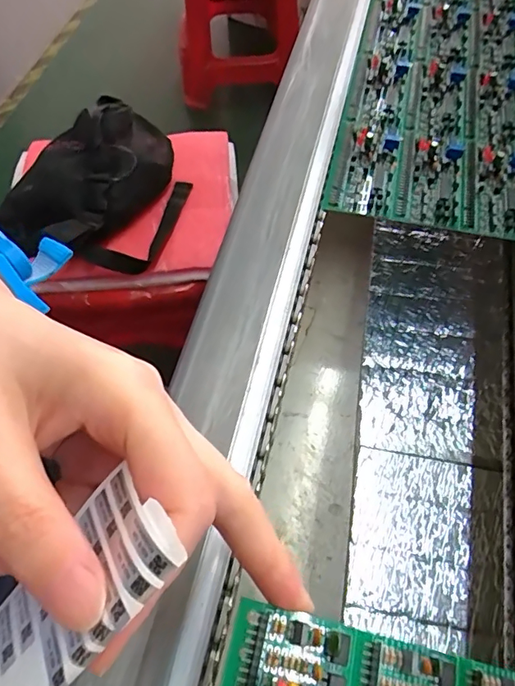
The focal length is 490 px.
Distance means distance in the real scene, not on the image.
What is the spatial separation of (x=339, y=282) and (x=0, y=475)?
0.321m

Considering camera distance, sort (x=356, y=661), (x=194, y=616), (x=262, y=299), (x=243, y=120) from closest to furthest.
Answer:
(x=356, y=661) < (x=194, y=616) < (x=262, y=299) < (x=243, y=120)

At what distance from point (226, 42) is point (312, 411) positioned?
213.4 cm

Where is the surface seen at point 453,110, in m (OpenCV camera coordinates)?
(0.138, -0.164, 0.341)

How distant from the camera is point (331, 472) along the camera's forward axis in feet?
1.064

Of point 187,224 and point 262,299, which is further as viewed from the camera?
point 187,224

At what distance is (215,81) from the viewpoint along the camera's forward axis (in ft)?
4.751

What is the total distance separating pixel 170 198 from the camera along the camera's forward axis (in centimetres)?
66.2

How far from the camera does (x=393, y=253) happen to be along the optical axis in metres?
0.405

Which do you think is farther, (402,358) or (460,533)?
(402,358)

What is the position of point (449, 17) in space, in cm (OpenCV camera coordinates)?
(16.4, -27.8, 41.3)

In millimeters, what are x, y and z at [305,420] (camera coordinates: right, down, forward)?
(34, 54, 343)

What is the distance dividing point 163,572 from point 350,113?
332mm

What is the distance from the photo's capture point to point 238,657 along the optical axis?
15.1cm

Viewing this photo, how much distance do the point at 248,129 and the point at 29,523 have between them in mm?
1477

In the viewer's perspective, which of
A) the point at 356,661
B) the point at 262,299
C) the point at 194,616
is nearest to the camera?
the point at 356,661

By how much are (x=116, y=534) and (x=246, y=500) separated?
0.045 meters

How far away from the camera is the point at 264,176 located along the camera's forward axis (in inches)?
11.97

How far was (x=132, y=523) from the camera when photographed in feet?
0.394

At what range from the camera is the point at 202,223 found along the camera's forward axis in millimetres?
648

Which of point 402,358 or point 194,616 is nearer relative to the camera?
point 194,616

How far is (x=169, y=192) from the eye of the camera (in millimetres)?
682

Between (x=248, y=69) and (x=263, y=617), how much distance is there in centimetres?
144.4
